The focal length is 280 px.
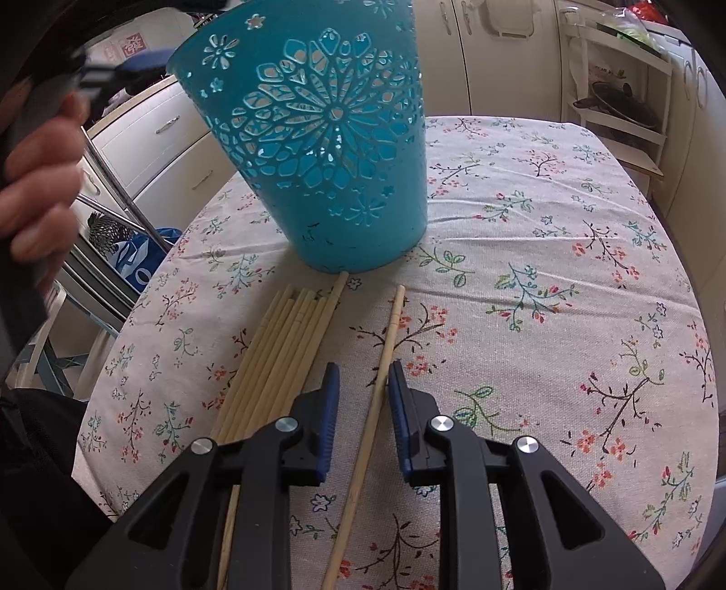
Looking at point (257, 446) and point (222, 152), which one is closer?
point (257, 446)

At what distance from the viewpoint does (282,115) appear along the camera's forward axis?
0.09 metres

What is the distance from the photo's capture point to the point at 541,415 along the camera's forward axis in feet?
0.33

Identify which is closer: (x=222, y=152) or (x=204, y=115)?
(x=204, y=115)

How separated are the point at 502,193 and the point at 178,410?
0.935ft

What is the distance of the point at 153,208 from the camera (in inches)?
33.55

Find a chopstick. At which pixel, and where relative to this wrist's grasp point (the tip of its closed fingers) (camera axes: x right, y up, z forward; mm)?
(377, 390), offset (4, -4, 0)

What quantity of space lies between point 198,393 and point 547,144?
15.33 inches

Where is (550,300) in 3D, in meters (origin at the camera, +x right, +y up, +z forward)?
(0.102, 0.003, 0.130)

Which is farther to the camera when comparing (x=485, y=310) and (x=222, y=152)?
(x=222, y=152)

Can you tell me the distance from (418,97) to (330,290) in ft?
0.41

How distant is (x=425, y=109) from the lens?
91.2cm

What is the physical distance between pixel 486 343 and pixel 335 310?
88mm

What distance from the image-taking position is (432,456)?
6.9 centimetres

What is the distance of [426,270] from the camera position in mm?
165

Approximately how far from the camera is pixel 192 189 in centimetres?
102.0

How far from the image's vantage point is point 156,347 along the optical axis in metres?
0.19

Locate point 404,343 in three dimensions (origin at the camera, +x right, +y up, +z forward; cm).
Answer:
(1.9, -2.0, 14.1)
